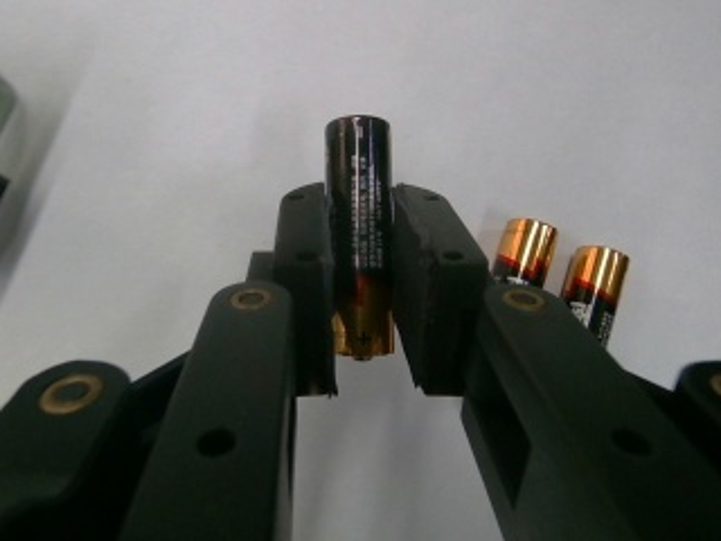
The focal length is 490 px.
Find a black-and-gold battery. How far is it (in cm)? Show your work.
Pixel: (357, 134)
Edges: (356, 115), (366, 359)
Size in pixels = sqrt((366 - 356)^2 + (359 - 115)^2) = 244 px
Physical size ≈ 5.4 cm
Depth = focal length * physical size / size in pixels = 490 * 5.4 / 244 = 10.8 cm
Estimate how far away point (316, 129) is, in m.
0.141
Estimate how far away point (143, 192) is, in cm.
13.4
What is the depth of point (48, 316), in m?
0.128
